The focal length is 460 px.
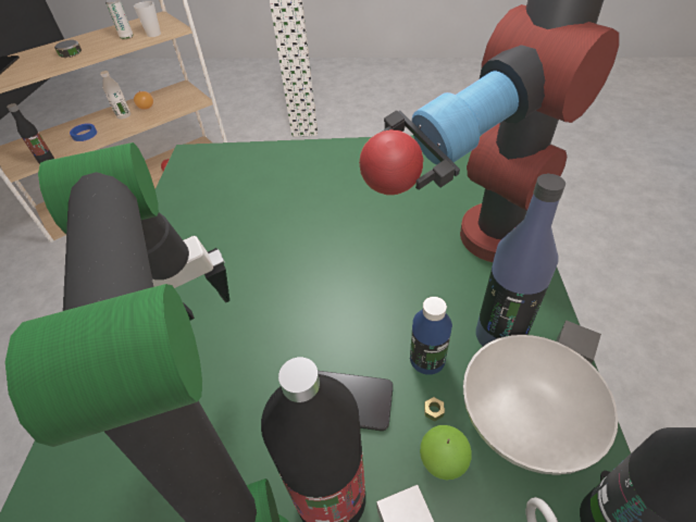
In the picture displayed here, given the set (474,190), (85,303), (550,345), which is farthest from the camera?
(474,190)

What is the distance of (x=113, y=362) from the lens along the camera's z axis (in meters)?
0.217

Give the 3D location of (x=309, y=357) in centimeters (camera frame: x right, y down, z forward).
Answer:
(-6.0, 15.1, 71.8)

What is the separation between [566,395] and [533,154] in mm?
352

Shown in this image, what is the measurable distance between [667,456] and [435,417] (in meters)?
0.284

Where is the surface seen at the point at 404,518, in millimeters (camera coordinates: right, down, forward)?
(64, 292, 521)

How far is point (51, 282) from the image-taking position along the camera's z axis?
5.901 feet

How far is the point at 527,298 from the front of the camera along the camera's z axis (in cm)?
59.8

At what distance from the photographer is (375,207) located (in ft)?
3.127

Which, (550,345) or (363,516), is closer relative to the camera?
(363,516)

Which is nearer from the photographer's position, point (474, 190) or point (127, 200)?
point (127, 200)

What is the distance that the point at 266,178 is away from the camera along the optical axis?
1040 mm

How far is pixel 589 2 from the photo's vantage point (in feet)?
1.640

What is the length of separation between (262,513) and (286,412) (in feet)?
0.375

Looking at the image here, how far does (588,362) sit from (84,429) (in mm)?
605

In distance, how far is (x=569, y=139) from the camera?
226.1 centimetres

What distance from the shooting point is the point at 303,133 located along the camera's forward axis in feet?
7.861

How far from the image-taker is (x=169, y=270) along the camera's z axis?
49.2 centimetres

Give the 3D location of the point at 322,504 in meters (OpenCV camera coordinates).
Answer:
(-0.025, 0.239, 0.451)

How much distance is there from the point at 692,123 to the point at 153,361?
2857mm

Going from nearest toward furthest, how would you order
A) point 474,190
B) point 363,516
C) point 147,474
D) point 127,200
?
point 147,474 < point 127,200 < point 363,516 < point 474,190

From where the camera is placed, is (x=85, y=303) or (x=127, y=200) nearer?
(x=85, y=303)

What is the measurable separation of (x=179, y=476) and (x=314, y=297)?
1.683 ft
